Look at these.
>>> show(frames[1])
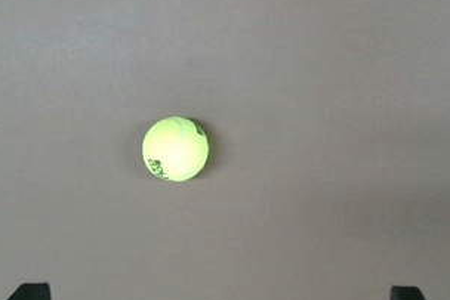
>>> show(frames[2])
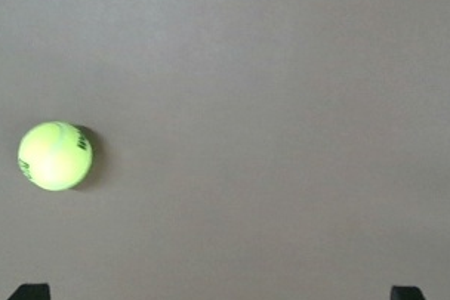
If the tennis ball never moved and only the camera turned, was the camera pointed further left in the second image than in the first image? no
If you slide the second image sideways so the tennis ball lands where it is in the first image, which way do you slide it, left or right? right
